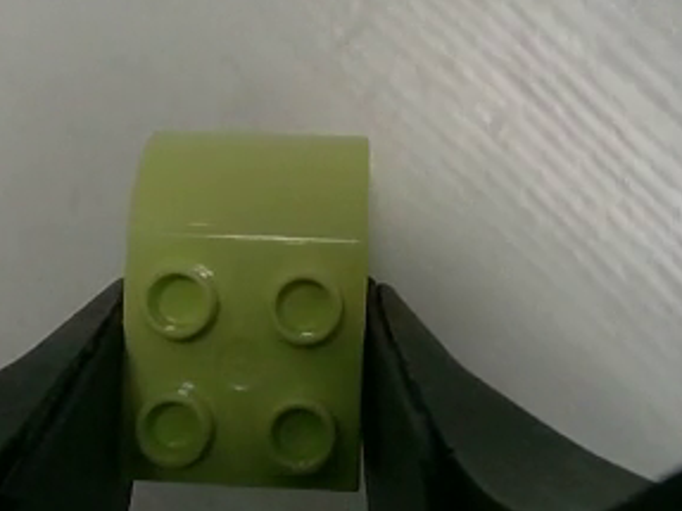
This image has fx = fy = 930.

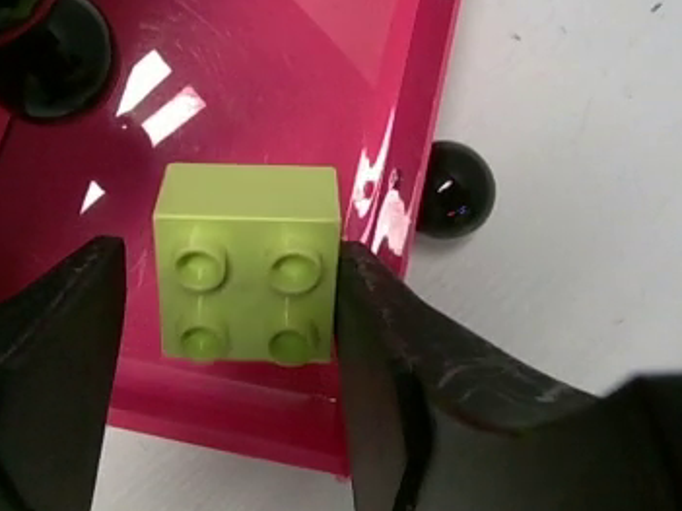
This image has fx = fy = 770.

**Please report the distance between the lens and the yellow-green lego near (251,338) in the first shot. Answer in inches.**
4.7 inches

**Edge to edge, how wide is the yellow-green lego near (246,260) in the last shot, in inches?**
1.2 inches

